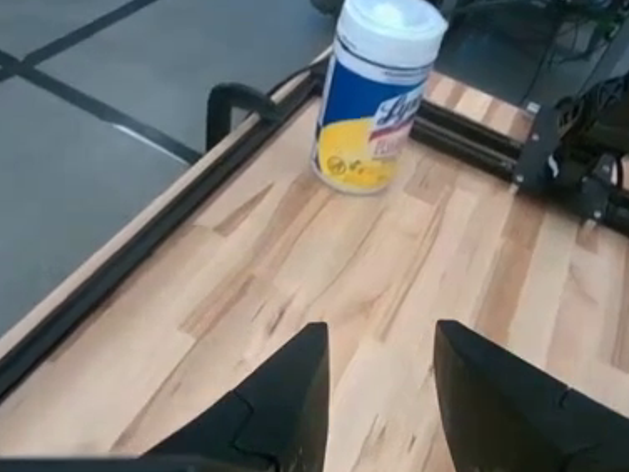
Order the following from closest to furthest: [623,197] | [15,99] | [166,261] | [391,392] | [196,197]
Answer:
[391,392]
[166,261]
[196,197]
[623,197]
[15,99]

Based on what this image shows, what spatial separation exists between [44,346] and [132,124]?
165.1cm

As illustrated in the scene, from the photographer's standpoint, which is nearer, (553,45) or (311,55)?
(311,55)

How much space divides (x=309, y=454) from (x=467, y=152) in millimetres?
704

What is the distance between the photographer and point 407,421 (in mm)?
480

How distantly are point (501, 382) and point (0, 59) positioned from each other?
8.115 ft

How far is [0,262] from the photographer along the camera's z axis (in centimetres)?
152.8

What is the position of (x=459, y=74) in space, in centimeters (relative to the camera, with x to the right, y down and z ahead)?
(64.9, -72.1, 237.9)

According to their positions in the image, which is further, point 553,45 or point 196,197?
point 553,45

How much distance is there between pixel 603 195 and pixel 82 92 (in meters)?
1.917

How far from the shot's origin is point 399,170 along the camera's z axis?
0.706 metres

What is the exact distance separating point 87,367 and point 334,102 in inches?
14.08

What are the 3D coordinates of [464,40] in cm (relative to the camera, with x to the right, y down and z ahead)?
(72.9, -94.5, 258.0)

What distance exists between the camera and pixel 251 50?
2.407m

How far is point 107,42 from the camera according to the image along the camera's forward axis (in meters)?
2.286

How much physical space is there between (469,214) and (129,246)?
0.401m

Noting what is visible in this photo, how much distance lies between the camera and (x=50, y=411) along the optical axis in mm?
443

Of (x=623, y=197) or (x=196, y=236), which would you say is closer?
(x=196, y=236)

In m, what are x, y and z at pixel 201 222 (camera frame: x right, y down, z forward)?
(-0.123, -0.015, 0.596)

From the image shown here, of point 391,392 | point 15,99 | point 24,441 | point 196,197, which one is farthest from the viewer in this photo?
point 15,99

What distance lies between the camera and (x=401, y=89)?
1.804ft

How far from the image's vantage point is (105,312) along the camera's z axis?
0.508 meters

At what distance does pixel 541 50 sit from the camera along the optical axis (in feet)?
8.663
